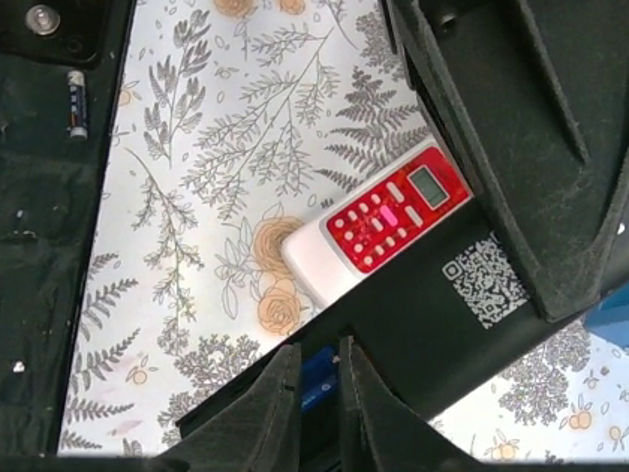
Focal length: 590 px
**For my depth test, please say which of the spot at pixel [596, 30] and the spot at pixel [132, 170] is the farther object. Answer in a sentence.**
The spot at pixel [132, 170] is the farther one.

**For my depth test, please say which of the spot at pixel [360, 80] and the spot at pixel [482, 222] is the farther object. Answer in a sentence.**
The spot at pixel [360, 80] is the farther one.

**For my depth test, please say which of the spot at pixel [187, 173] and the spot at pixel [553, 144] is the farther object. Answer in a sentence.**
The spot at pixel [187, 173] is the farther one.

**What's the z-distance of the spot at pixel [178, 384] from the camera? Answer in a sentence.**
It's about 33.8 cm away.

